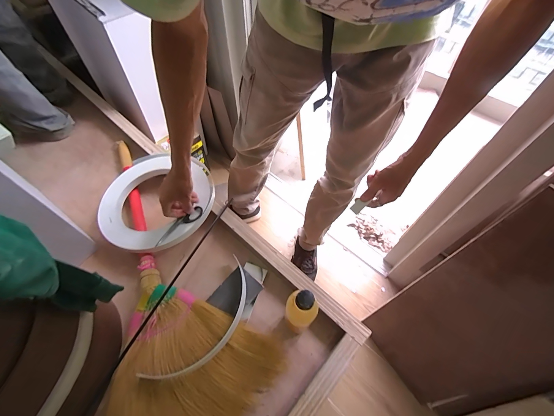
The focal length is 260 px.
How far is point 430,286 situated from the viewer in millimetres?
699

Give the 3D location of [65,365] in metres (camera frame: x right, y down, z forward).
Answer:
(-0.319, 0.237, 0.389)

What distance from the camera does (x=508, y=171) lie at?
0.486 metres

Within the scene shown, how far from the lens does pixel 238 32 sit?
2.658ft

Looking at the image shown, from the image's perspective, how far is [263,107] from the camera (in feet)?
1.991

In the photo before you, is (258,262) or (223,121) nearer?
(258,262)

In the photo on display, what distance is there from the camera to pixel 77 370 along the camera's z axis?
16.15 inches

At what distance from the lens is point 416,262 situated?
83.8 cm

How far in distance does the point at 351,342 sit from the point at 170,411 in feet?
1.188

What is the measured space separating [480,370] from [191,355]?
0.728 meters

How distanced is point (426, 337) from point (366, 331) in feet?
1.333

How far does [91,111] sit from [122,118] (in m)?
0.313

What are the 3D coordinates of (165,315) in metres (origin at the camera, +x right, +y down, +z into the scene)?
(-0.239, 0.230, 0.551)

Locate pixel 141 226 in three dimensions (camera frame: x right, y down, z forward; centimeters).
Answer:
(-35.8, 5.0, 67.8)

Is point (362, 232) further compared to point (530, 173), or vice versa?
point (362, 232)

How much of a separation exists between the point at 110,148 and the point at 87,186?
0.173 meters

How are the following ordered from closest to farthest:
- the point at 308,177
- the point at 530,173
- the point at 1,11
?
1. the point at 530,173
2. the point at 1,11
3. the point at 308,177

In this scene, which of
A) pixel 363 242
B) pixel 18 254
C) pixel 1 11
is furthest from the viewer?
pixel 363 242

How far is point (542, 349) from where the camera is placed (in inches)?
20.95

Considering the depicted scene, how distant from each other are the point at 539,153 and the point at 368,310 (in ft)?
2.268

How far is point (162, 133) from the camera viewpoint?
1.011m

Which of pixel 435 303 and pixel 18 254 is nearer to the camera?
pixel 18 254

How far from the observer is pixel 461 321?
69.2cm
